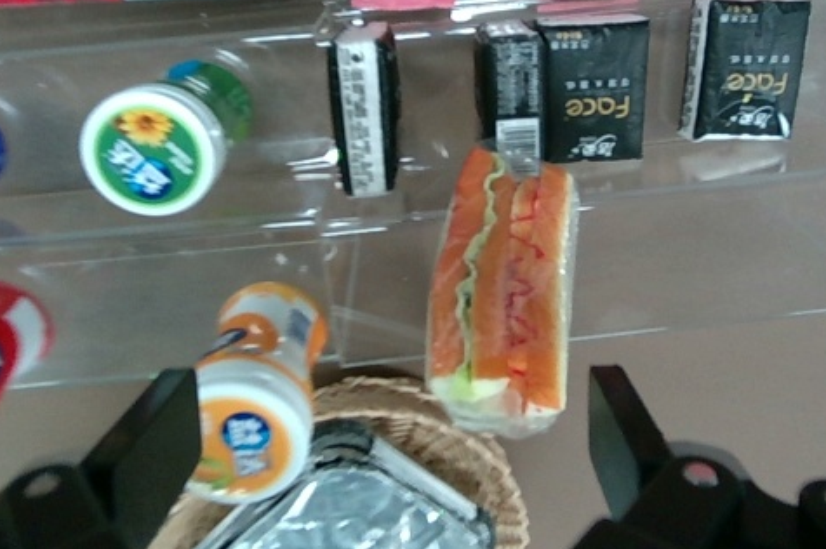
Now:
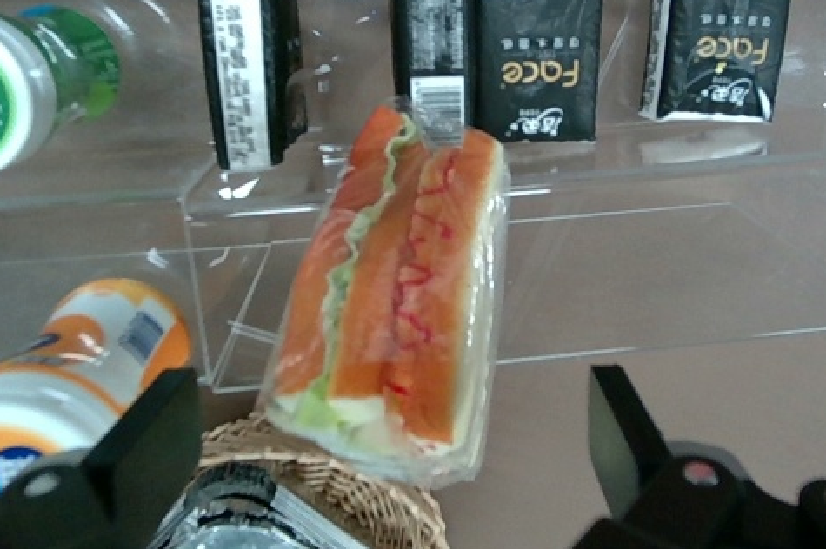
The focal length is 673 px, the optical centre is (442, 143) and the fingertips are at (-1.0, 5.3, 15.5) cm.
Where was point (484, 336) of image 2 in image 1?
[571, 330]
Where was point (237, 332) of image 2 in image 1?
[349, 317]
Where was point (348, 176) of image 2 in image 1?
[457, 207]
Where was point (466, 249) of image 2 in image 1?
[555, 265]
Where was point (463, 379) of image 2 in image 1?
[562, 363]
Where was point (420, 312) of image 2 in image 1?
[528, 316]
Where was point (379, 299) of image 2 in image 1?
[497, 307]
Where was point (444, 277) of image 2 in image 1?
[541, 289]
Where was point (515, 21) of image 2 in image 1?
[577, 67]
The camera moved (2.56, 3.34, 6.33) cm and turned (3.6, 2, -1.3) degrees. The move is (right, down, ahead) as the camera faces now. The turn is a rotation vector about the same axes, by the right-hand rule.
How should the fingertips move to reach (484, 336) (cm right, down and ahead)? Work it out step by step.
In image 1: (571, 330)
Lens distortion: small
Without the rotation = (571, 330) rotated by (-3.6, -2, 1.3) degrees = (544, 378)
Disparity in x = 544 - 484 = 60 px
Pixels from centre = 544 - 442 = 102 px
Depth = (focal length * move right - pixels from centre * move ahead) / disparity = (673 * 2.56 - 102 * 6.33) / 60 = (1722.88 - 645.66) / 60 = 1077.22 / 60 = 18.0 cm
Right of the camera = (x - centre x) * depth / focal length = (484 - 442) * 18.0 / 673 = 1.1 cm
Down from the camera = (y - centre y) * depth / focal length = (336 - 143) * 18.0 / 673 = 5.2 cm
From the fingertips = (right, down, depth) - fingertips = (1.1, 5.2, 18.0) - (-1.0, 5.3, 15.5) = (2.1, -0.1, 2.5) cm
Between the fingers? no
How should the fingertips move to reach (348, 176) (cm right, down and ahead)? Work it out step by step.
In image 1: (457, 207)
Lens distortion: small
Without the rotation = (457, 207) rotated by (-3.6, -2, 1.3) degrees = (432, 250)
Disparity in x = 432 - 348 = 84 px
Pixels from centre = 432 - 442 = -10 px
Depth = (focal length * move right - pixels from centre * move ahead) / disparity = (673 * 2.56 - (-10) * 6.33) / 84 = (1722.88 - (-63.3)) / 84 = 1786.18 / 84 = 21.3 cm
Right of the camera = (x - centre x) * depth / focal length = (348 - 442) * 21.3 / 673 = -3.0 cm
Down from the camera = (y - centre y) * depth / focal length = (176 - 143) * 21.3 / 673 = 1.0 cm
From the fingertips = (right, down, depth) - fingertips = (-3.0, 1.0, 21.3) - (-1.0, 5.3, 15.5) = (-2.0, -4.3, 5.8) cm
Between the fingers? no
